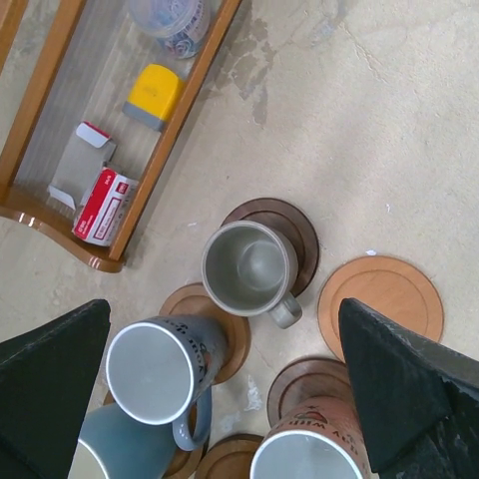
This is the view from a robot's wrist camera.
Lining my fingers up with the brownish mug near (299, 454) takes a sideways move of 42 millimeters to the right.
